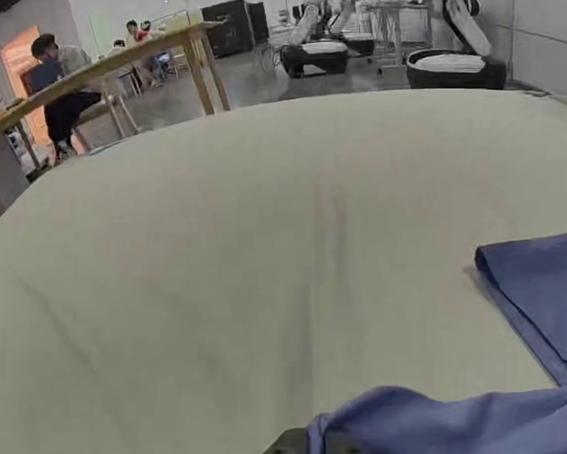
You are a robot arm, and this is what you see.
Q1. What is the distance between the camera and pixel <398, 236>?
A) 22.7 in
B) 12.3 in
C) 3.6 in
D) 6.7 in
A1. B

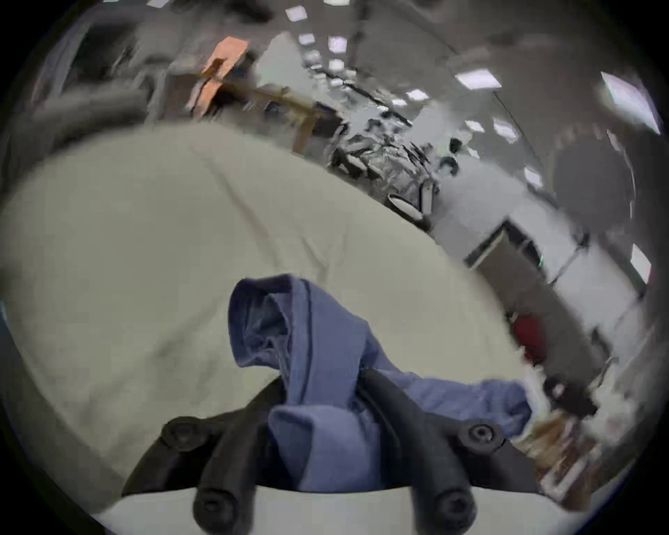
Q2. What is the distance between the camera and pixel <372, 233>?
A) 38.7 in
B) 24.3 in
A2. B

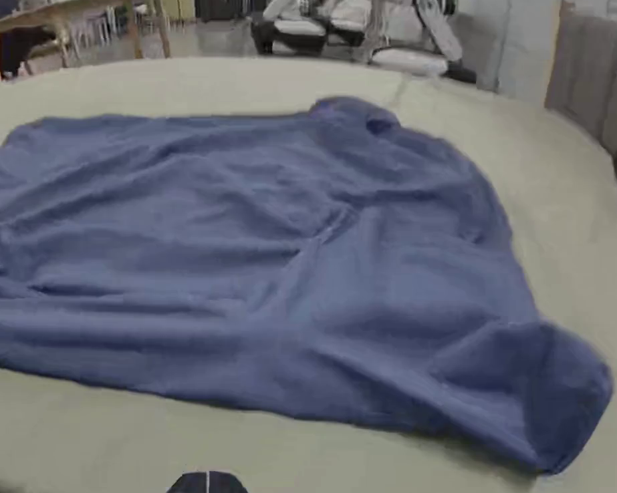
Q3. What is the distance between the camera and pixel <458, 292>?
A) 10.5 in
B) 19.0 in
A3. A

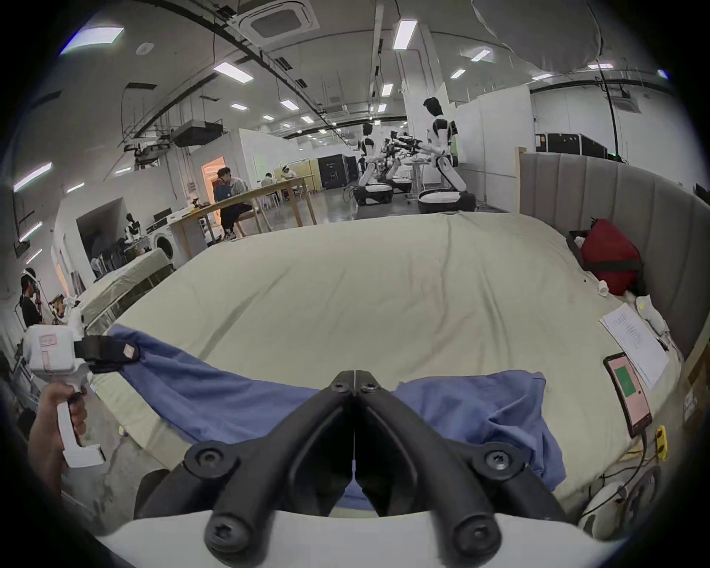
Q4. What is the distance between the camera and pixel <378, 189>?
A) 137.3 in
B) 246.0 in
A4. A

